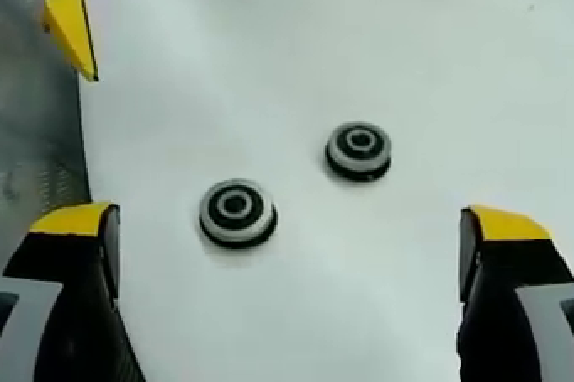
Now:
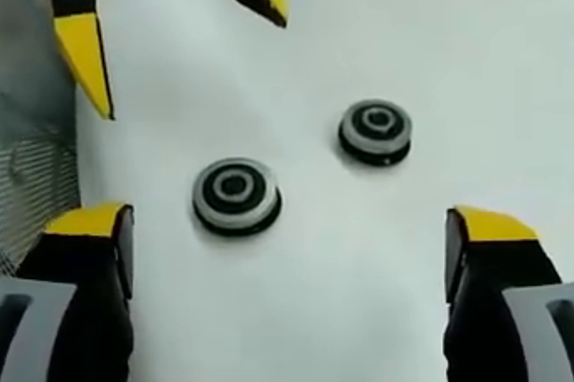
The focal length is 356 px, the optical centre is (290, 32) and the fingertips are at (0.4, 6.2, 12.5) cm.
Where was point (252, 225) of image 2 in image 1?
[252, 239]
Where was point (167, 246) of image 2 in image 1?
[176, 259]
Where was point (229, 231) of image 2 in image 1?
[232, 244]
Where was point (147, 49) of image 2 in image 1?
[136, 69]
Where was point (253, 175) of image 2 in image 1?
[251, 195]
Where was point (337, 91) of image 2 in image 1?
[322, 112]
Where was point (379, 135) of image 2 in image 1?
[362, 155]
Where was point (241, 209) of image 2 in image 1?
[242, 225]
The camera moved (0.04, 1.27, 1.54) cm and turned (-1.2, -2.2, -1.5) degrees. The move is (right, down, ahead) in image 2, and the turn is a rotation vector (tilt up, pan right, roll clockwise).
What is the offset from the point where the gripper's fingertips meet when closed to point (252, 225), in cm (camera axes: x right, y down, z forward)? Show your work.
In image 1: (252, 239)
Lens distortion: too large to triangulate
Depth by eye ≈ 14.8 cm
Right of the camera ≈ -1.8 cm
Down from the camera ≈ 9.0 cm
From the fingertips = (right, down, depth) - fingertips = (-1.8, 9.0, 14.8) - (0.4, 6.2, 12.5) = (-2.2, 2.8, 2.3) cm
Would the fingertips close on that exact spot? no
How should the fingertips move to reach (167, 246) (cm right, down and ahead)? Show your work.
In image 1: (176, 259)
Lens distortion: too large to triangulate
Depth by eye ≈ 14.6 cm
Right of the camera ≈ -6.1 cm
Down from the camera ≈ 10.6 cm
From the fingertips = (right, down, depth) - fingertips = (-6.1, 10.6, 14.6) - (0.4, 6.2, 12.5) = (-6.5, 4.4, 2.1) cm
Would the fingertips close on that exact spot? no
